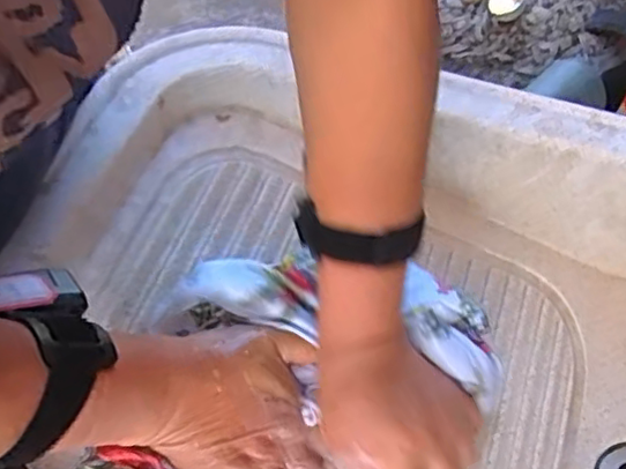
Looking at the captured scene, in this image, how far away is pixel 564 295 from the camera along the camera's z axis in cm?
52.3

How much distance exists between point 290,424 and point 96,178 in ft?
0.67

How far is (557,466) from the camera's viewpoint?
17.23 inches

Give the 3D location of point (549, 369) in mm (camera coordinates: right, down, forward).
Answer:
(179, 101, 481)

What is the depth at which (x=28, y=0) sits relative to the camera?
0.23 metres

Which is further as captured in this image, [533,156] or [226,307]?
[533,156]

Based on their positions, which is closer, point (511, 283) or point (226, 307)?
point (226, 307)

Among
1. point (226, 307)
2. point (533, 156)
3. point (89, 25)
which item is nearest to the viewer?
point (89, 25)

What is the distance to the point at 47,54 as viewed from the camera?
251 mm

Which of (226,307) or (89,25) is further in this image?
(226,307)

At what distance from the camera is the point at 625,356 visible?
49.5cm

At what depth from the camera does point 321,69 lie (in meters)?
0.34

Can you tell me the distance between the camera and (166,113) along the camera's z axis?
1.736ft

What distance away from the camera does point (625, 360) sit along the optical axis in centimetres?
49.2

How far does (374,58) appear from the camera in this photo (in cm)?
32.4

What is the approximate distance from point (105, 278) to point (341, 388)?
178 millimetres

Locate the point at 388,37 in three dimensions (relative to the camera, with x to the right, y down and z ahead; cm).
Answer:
(3.7, -8.5, 31.8)

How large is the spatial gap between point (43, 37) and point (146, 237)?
257mm

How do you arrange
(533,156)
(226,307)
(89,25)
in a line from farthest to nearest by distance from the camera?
(533,156)
(226,307)
(89,25)

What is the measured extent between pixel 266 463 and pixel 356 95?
21.0 centimetres

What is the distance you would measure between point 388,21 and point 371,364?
0.18 metres

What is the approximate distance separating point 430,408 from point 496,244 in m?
0.20

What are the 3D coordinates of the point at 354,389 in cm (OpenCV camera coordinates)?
(2.5, 8.9, 38.1)
